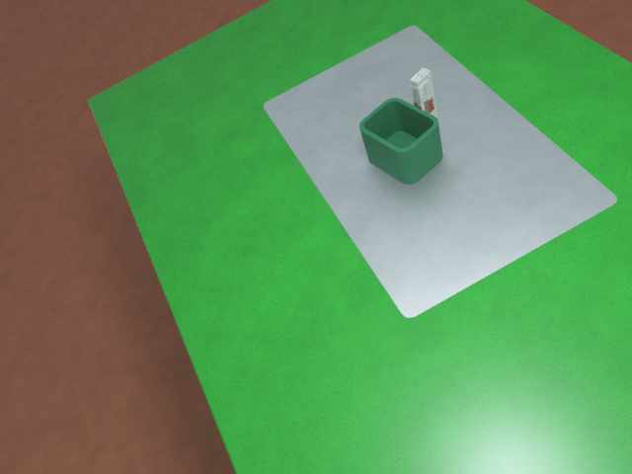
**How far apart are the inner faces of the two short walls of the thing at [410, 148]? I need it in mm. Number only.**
91

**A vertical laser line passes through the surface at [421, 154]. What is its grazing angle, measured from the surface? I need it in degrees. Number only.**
0

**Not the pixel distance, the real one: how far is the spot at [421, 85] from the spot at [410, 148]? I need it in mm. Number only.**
115

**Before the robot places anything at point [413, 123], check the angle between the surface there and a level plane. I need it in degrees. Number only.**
90

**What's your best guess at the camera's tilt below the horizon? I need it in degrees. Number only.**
51

